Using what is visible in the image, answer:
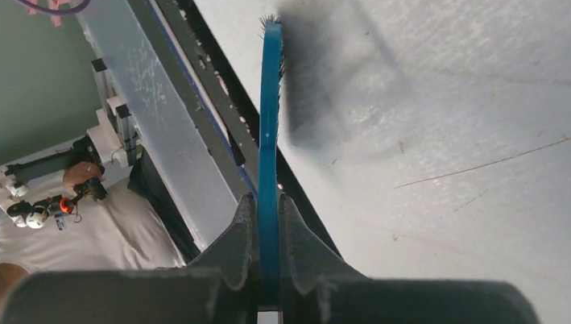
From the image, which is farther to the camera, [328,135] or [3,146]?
[3,146]

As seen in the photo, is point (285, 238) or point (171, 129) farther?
point (171, 129)

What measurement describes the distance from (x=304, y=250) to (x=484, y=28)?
98 mm

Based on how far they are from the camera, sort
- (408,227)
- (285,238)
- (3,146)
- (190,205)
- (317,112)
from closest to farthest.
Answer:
(285,238) → (408,227) → (317,112) → (190,205) → (3,146)

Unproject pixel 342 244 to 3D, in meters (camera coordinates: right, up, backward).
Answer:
(0.042, -0.062, -0.261)

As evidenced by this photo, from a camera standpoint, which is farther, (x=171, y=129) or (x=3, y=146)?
(x=3, y=146)

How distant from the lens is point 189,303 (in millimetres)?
31

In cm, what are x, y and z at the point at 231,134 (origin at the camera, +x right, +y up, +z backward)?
(-5.3, 2.7, -33.8)

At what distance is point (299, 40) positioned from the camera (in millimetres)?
199

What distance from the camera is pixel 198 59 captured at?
0.327m

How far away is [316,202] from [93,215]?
1068mm

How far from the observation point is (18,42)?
1.025 meters

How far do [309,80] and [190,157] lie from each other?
330 mm

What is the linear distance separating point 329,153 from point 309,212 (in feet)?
0.291

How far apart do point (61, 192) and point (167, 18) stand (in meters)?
0.955

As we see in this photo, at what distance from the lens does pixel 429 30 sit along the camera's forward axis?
0.443ft

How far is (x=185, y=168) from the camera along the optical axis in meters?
0.556

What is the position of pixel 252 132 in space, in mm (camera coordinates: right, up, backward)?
(-29, 26, -304)

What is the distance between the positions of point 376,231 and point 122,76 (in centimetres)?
60.8

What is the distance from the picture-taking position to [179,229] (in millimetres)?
1125

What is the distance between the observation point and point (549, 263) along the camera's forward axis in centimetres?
13.7

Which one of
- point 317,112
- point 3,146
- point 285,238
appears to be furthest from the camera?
point 3,146

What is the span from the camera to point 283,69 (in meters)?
0.219
